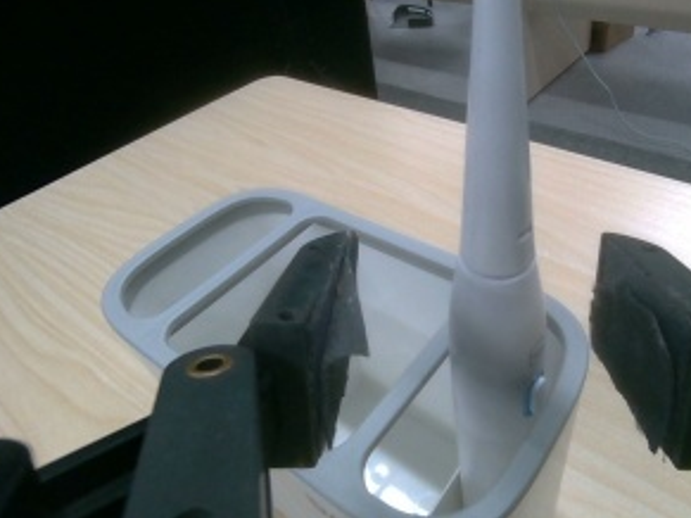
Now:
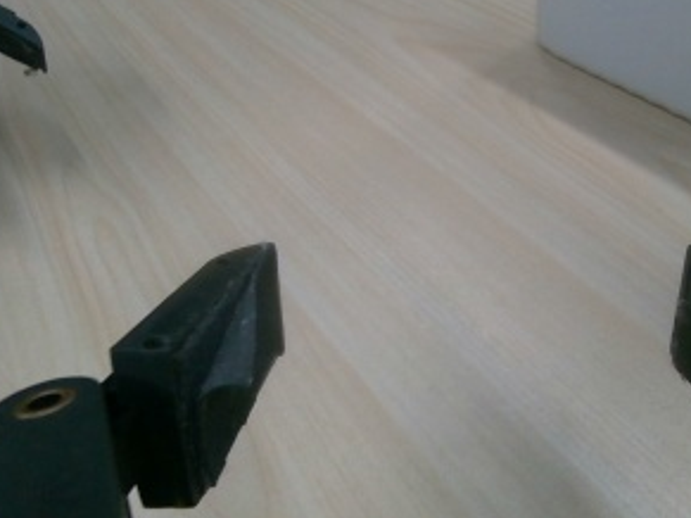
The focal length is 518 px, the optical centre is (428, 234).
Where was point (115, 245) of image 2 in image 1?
out of view
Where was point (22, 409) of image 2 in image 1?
on the gripper
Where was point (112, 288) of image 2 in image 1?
out of view
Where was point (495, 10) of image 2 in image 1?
hidden
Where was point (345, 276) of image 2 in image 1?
out of view
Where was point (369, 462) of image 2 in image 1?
out of view
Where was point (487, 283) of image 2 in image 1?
out of view
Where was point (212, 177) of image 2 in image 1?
out of view
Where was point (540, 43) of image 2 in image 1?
hidden
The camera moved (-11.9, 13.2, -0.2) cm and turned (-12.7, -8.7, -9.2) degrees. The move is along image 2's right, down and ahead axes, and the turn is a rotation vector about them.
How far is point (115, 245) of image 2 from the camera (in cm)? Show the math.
Same point in image 1: out of view, so can't triangulate
Estimated depth ≈ 21.5 cm
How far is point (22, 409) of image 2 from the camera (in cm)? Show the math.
Same point in image 1: it moves with the camera, so can't triangulate
Estimated depth ≈ 6.0 cm
